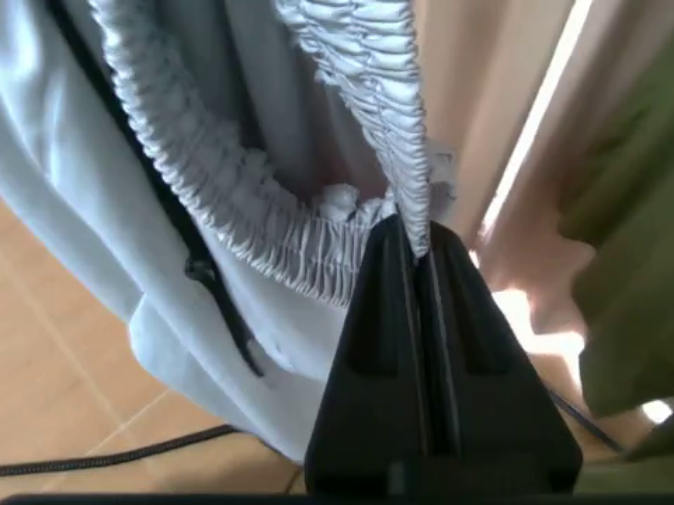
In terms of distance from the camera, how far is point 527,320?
1.013 meters

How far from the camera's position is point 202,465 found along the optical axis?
36.04 inches

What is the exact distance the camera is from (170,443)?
940 millimetres

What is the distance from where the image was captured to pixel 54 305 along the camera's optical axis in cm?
112.5

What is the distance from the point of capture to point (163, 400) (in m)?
0.992

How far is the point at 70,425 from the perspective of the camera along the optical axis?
0.974 metres

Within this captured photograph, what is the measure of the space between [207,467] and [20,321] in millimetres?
575

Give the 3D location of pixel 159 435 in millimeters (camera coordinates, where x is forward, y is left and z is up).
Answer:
(952, 358, -372)

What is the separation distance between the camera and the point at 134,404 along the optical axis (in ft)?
3.245

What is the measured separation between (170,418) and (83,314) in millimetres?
344

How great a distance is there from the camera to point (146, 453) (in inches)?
36.73

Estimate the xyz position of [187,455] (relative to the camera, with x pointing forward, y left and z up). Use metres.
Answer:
(0.927, 0.295, -0.403)

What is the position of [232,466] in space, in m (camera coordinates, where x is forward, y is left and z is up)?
(0.909, 0.204, -0.420)

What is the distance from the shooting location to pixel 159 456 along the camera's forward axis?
92.9 centimetres
